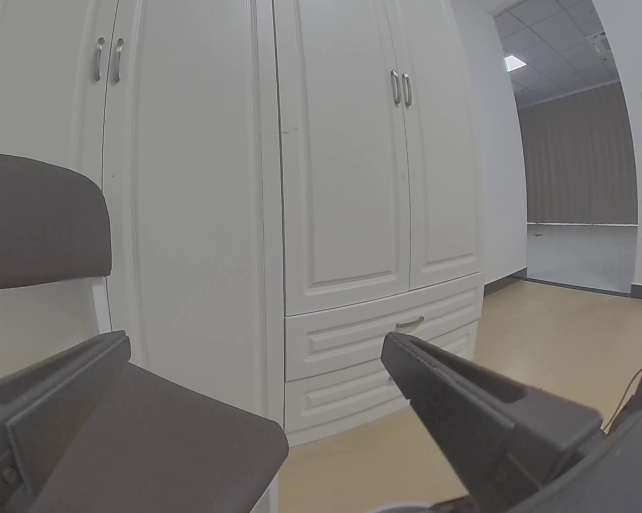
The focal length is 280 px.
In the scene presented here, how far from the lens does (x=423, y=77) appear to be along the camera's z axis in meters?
0.79

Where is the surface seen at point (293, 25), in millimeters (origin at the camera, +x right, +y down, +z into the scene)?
(-41, -590, 570)

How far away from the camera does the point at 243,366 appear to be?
656 mm

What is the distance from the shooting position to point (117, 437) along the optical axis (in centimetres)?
25.5

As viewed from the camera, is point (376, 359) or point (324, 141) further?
point (376, 359)

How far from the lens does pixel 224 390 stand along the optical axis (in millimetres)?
646

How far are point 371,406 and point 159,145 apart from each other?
3.127ft

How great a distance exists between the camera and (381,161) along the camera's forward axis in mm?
749

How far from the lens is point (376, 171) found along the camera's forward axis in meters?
0.74

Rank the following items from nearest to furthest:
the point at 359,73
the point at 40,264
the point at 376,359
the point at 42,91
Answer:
the point at 40,264, the point at 42,91, the point at 359,73, the point at 376,359

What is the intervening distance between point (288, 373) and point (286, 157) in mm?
540

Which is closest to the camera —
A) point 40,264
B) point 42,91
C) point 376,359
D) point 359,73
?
point 40,264

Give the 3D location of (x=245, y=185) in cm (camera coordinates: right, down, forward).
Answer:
(-16.3, -15.6, 58.5)

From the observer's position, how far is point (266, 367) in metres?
0.68

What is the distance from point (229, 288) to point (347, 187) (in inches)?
15.08

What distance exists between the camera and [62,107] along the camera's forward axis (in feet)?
1.19

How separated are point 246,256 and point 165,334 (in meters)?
0.26

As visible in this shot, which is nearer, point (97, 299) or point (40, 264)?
point (40, 264)

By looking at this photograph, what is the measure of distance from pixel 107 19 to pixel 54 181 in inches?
16.77

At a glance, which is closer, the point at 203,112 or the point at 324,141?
the point at 203,112

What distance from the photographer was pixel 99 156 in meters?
0.43

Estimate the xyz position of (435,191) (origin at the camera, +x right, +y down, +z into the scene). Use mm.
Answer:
(365, -193, 862)

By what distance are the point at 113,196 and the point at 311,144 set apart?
1.543ft
